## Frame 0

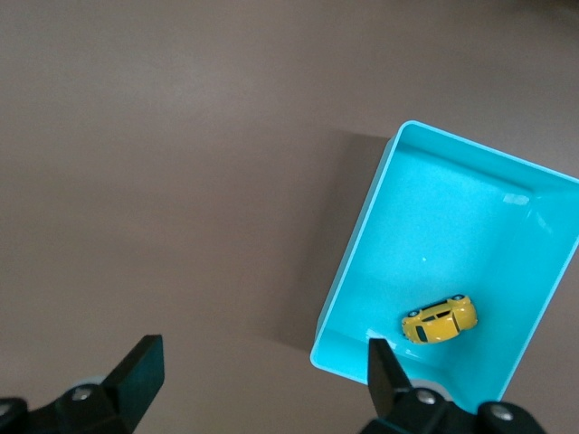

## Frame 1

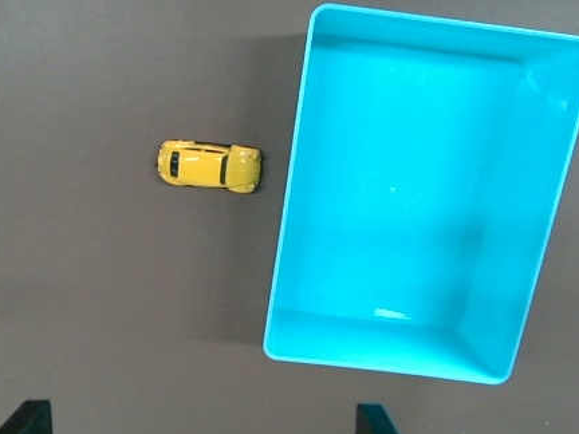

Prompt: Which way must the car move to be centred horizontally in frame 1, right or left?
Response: right

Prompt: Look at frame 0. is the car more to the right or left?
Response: right

